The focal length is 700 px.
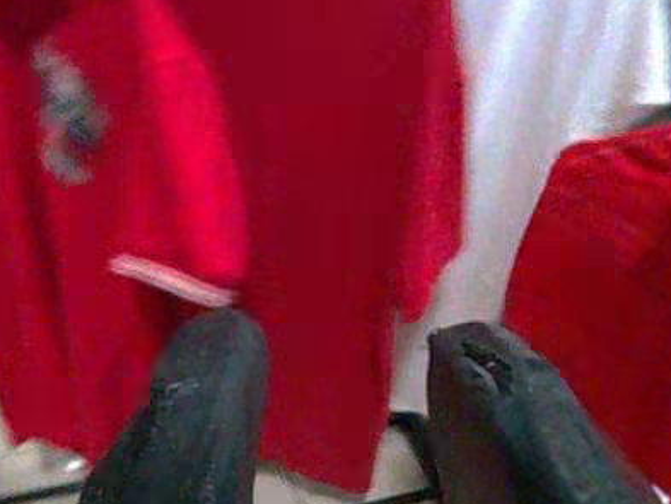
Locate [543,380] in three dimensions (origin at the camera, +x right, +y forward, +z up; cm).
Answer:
(2.2, 7.6, -1.4)

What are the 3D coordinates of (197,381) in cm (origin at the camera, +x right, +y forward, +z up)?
(-1.5, 7.4, -1.4)

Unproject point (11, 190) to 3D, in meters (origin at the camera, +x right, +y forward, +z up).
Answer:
(-0.269, 0.564, 0.051)

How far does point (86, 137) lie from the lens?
502mm

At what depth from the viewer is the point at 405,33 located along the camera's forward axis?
1.694 ft

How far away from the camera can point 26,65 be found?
50.8 cm

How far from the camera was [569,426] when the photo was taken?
6.8 cm

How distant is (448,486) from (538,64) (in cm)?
55.8

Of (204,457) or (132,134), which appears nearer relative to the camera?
(204,457)

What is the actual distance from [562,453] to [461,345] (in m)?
0.025

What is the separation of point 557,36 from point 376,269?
23.6 cm

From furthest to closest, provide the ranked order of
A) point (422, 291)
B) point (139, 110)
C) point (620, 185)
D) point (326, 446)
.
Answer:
point (326, 446) → point (422, 291) → point (139, 110) → point (620, 185)

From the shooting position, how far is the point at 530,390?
0.242 ft

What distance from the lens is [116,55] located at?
0.451 m

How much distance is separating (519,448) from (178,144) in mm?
415

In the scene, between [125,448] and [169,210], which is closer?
[125,448]

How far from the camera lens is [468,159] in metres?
0.644

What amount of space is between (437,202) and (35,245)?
34.8cm

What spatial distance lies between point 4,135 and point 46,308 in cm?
17.0

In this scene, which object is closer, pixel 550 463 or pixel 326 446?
pixel 550 463

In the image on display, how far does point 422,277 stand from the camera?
1.910 ft

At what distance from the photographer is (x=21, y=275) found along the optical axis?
1.995ft

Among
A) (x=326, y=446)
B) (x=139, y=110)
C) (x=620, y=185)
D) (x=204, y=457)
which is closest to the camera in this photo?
(x=204, y=457)
